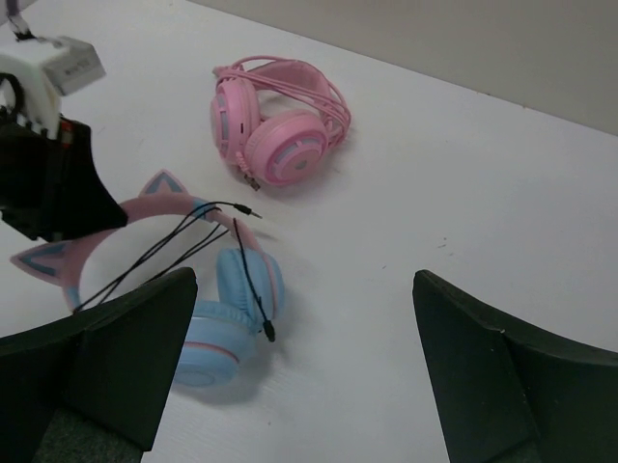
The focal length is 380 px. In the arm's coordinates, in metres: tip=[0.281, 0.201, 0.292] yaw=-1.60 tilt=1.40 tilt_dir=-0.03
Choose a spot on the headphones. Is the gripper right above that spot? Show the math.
Headphones: pixel (277, 149)
Going straight down, the gripper lands at: (311, 382)
Error right in the picture ~ -0.040 m
Error up in the picture ~ 0.233 m
Picture right, in the arm's axes = (cos(yaw), sin(yaw)) = (cos(-1.60), sin(-1.60)) = (-0.029, -1.000)
Picture up, in the arm's axes = (-sin(yaw), cos(yaw)) = (1.000, -0.029)
Move = error right * picture right + error up * picture up = -0.040 * (-0.029, -1.000) + 0.233 * (1.000, -0.029) = (0.234, 0.033) m
New position = tip + move = (0.281, 0.201) + (0.234, 0.033) = (0.515, 0.234) m
Length of the move = sqrt(0.234**2 + 0.033**2) = 0.236 m
Lined up (within 0.02 m)? 0.236 >= 0.02, so no
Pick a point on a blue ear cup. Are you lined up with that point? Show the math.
Blue ear cup: pixel (219, 341)
Going straight down, the gripper lands at: (311, 382)
Error right in the picture ~ -0.071 m
Error up in the picture ~ 0.014 m
Picture right, in the arm's axes = (cos(yaw), sin(yaw)) = (cos(-1.60), sin(-1.60)) = (-0.029, -1.000)
Picture up, in the arm's axes = (-sin(yaw), cos(yaw)) = (1.000, -0.029)
Move = error right * picture right + error up * picture up = -0.071 * (-0.029, -1.000) + 0.014 * (1.000, -0.029) = (0.016, 0.071) m
New position = tip + move = (0.281, 0.201) + (0.016, 0.071) = (0.297, 0.272) m
Length of the move = sqrt(0.016**2 + 0.071**2) = 0.073 m
Lined up (within 0.02 m)? 0.073 >= 0.02, so no
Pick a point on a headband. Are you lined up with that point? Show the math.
Headband: pixel (56, 262)
Going straight down, the gripper lands at: (311, 382)
Error right in the picture ~ -0.225 m
Error up in the picture ~ 0.080 m
Picture right, in the arm's axes = (cos(yaw), sin(yaw)) = (cos(-1.60), sin(-1.60)) = (-0.029, -1.000)
Picture up, in the arm's axes = (-sin(yaw), cos(yaw)) = (1.000, -0.029)
Move = error right * picture right + error up * picture up = -0.225 * (-0.029, -1.000) + 0.080 * (1.000, -0.029) = (0.087, 0.223) m
New position = tip + move = (0.281, 0.201) + (0.087, 0.223) = (0.368, 0.424) m
Length of the move = sqrt(0.087**2 + 0.223**2) = 0.239 m
Lined up (within 0.02 m)? 0.239 >= 0.02, so no
